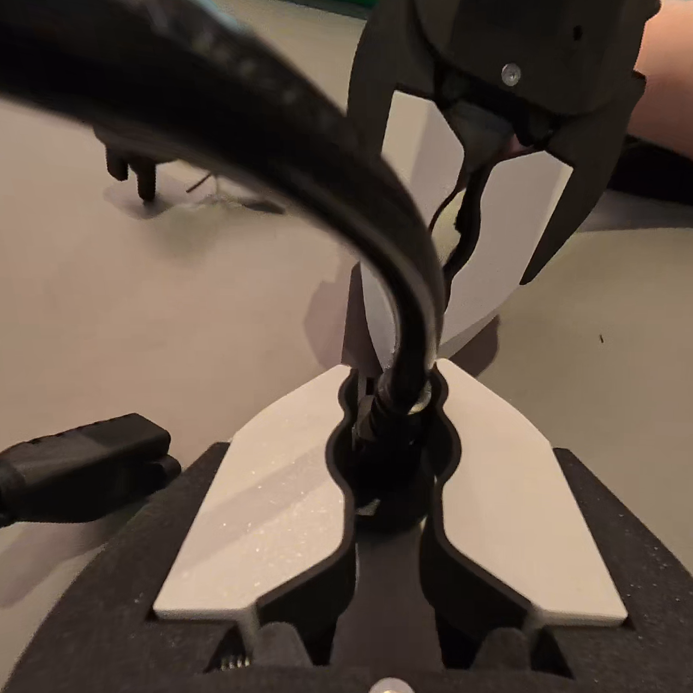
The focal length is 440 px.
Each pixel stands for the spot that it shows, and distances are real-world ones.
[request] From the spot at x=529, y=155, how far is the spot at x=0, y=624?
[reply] 9 inches or so.
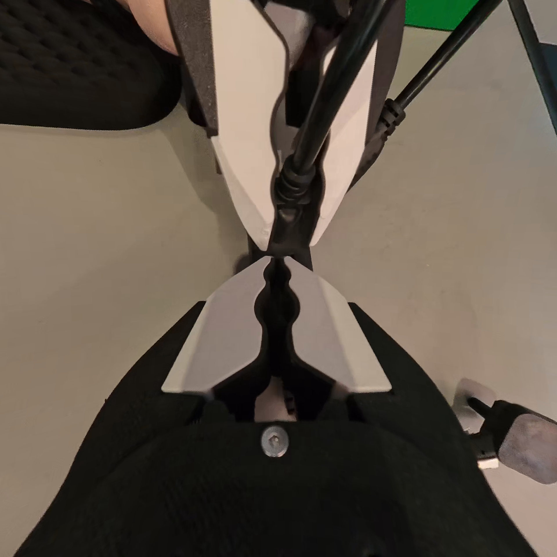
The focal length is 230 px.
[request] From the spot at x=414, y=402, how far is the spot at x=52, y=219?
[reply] 9 inches or so.
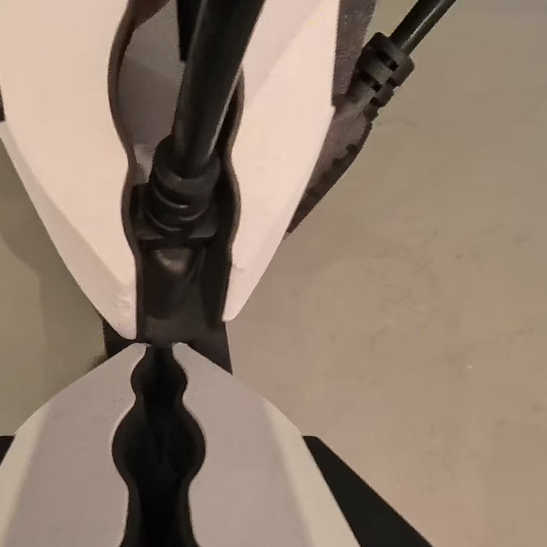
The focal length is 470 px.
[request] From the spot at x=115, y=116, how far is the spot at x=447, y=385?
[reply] 6 inches or so.
